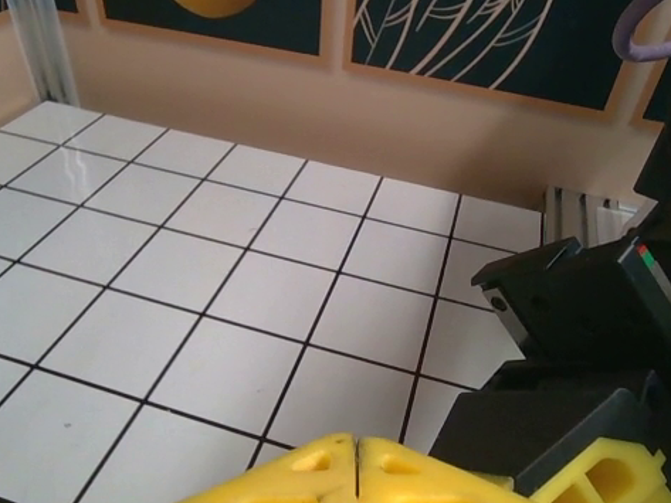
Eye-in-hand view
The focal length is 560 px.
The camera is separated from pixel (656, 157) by 24.8 cm.
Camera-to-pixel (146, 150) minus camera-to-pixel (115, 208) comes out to 9.8 cm.
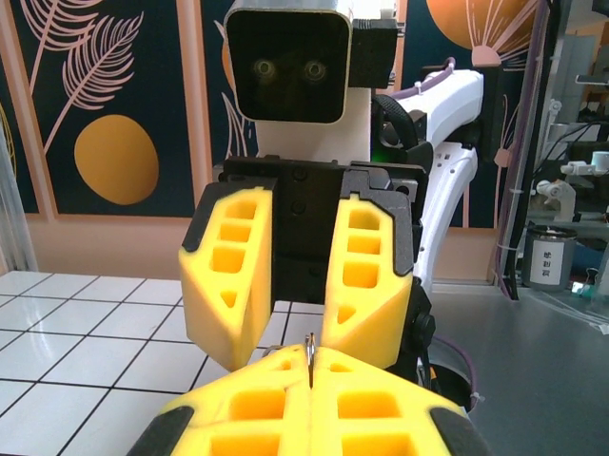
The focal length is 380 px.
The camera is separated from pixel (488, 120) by 44.2 cm.
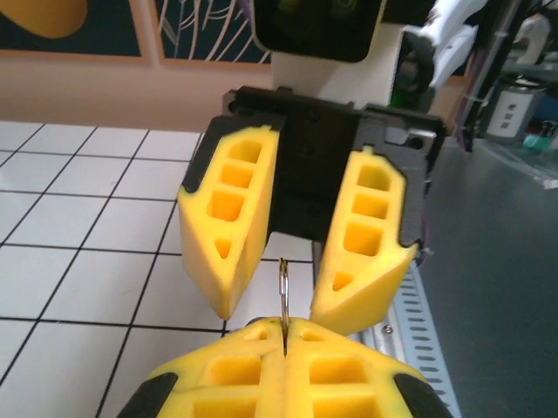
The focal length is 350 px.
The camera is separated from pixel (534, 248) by 47.0 cm.
